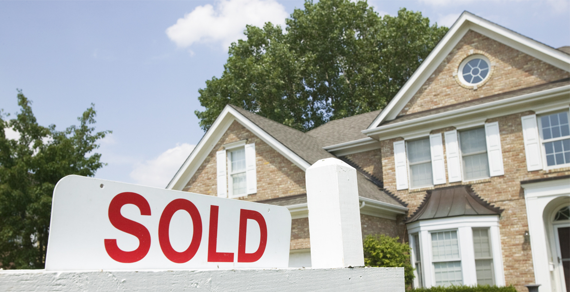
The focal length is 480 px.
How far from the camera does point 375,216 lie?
14.5 meters

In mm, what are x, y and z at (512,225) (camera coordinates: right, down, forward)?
(6454, 2253, 13695)

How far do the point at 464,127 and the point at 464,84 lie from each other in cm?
142

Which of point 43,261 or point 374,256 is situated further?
point 43,261

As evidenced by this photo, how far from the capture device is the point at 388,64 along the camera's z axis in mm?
33531

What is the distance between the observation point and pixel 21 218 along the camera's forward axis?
19.0 metres

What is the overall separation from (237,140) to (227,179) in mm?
1393

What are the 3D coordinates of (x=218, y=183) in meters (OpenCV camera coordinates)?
(-2.30, 1.32, 16.77)

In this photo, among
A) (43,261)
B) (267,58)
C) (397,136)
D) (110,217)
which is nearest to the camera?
(110,217)

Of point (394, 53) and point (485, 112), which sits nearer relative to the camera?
point (485, 112)

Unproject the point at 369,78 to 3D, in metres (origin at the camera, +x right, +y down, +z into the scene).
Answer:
(5.95, -4.76, 34.03)

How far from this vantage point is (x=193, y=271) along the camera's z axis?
2.47 m

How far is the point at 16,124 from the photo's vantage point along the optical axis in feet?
65.3

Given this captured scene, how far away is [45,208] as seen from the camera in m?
18.3

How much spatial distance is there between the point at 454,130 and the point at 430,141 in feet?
2.85

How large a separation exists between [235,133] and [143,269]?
1448cm

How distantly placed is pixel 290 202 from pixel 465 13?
26.9 ft

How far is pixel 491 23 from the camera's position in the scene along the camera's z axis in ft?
48.6

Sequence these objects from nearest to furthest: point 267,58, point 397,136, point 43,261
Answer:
point 397,136, point 43,261, point 267,58

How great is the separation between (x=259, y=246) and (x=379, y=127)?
1334cm

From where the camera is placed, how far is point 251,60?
1321 inches

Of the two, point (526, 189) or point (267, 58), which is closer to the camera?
point (526, 189)

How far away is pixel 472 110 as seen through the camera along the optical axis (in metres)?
14.5
